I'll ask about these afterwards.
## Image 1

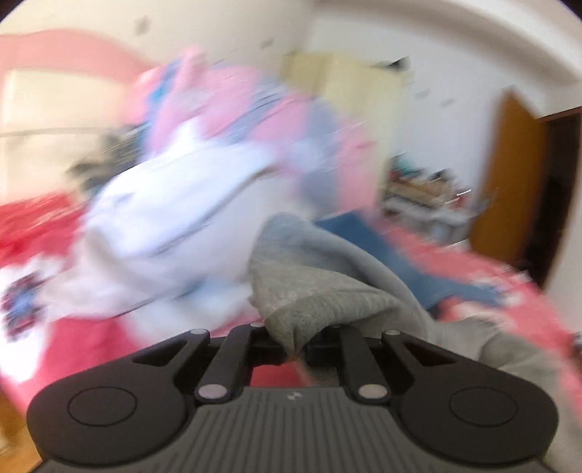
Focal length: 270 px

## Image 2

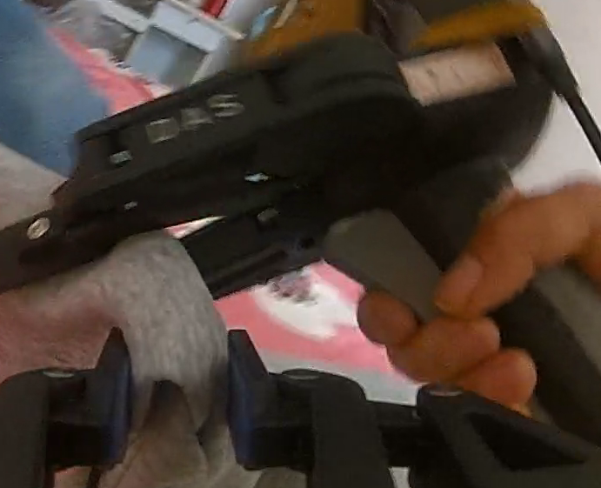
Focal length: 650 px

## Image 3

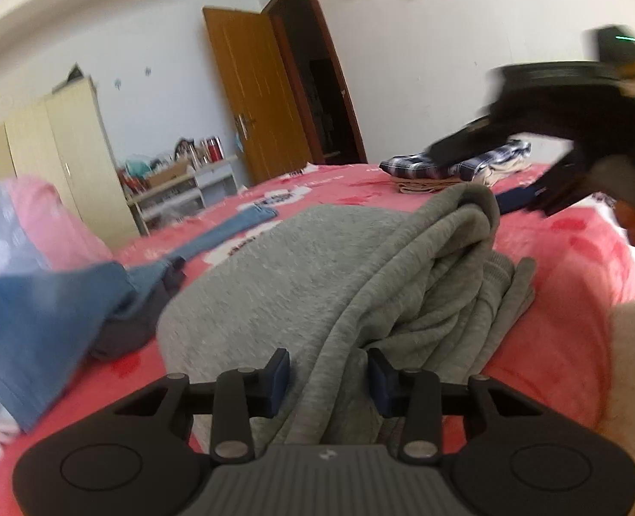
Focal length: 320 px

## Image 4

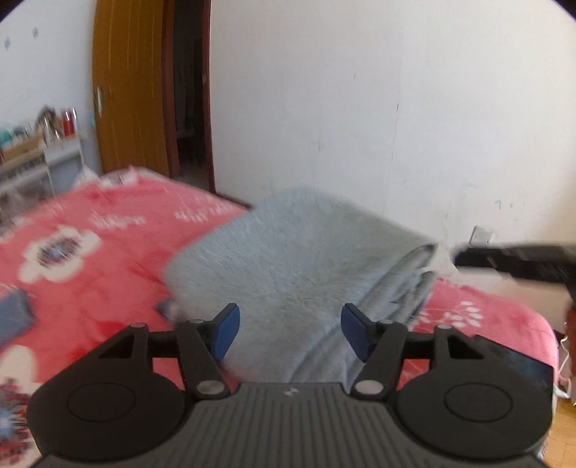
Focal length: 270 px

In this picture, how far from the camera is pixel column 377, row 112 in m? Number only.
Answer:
1.019
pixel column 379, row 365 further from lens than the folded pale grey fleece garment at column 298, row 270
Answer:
Nope.
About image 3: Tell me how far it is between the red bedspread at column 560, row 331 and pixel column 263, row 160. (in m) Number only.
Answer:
2.683
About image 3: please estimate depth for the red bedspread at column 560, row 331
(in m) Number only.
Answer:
0.170
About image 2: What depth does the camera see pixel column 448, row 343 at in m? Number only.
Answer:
0.180
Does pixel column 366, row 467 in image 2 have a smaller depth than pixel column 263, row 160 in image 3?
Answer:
Yep.
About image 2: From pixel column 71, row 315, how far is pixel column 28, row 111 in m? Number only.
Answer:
0.319
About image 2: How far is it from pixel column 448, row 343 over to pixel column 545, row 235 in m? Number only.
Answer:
0.040
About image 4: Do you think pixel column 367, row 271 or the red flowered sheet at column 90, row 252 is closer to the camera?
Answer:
pixel column 367, row 271
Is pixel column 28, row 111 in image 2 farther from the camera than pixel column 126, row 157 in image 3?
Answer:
Nope.
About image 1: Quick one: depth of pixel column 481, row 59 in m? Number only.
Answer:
1.777
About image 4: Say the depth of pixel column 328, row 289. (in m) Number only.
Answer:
0.200
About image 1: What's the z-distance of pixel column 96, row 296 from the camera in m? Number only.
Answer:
0.252
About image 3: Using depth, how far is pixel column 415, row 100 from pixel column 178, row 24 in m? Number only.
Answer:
2.328
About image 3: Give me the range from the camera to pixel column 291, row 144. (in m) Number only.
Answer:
2.876
